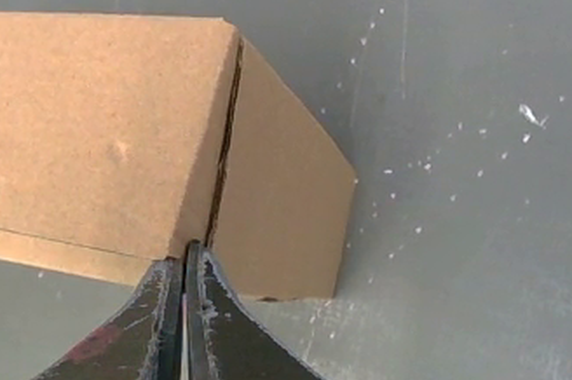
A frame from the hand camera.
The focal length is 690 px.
To tow the cardboard at pixel (77, 145) toward the nearer side edge of the picture, do you pull it left? Yes.
If someone accidentally deleted half the image and the part of the cardboard at pixel (77, 145) survived, which half went, left or right? Right.
